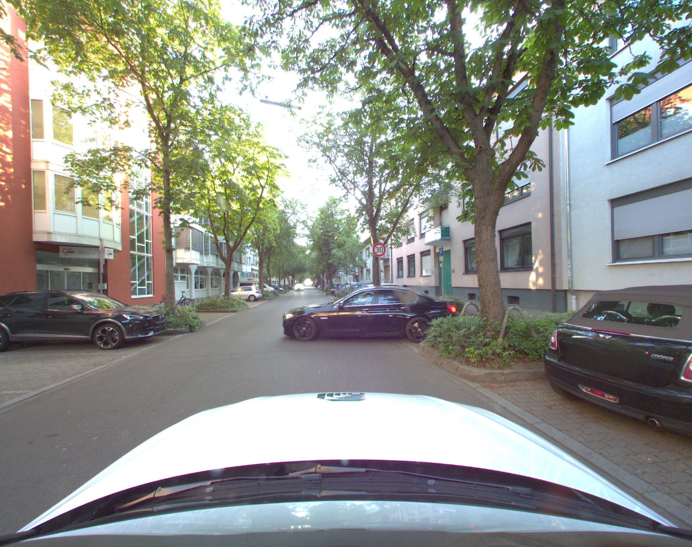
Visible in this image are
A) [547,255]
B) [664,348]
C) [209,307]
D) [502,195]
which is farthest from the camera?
[209,307]

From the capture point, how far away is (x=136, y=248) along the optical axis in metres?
18.7

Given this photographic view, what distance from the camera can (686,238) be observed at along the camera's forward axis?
24.5 feet

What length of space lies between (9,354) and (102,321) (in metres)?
2.12

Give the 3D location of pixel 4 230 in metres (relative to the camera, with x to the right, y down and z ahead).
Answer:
(-12.49, -1.56, 10.33)

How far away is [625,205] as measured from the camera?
28.7 ft

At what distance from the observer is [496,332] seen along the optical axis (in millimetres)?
5230

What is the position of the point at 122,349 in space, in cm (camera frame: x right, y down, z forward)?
(-588, 196, 743)

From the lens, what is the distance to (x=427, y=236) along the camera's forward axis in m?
20.8

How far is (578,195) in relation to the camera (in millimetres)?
10082

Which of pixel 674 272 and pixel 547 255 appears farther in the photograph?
pixel 547 255

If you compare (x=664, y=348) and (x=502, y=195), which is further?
(x=502, y=195)

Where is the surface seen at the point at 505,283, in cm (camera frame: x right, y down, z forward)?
(729, 49, 1370)

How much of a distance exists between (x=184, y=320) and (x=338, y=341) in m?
6.15

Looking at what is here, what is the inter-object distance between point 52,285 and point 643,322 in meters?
22.6

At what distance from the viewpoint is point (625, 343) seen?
114 inches

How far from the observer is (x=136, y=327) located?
7611mm

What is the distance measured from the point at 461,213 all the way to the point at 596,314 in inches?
177

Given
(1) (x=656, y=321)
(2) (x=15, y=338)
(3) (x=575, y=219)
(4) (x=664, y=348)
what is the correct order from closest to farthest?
(4) (x=664, y=348) < (1) (x=656, y=321) < (2) (x=15, y=338) < (3) (x=575, y=219)

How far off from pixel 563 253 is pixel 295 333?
9.73 metres

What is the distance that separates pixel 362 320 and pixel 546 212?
8782 millimetres

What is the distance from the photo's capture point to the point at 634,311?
3.14m

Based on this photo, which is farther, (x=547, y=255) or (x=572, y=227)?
(x=547, y=255)
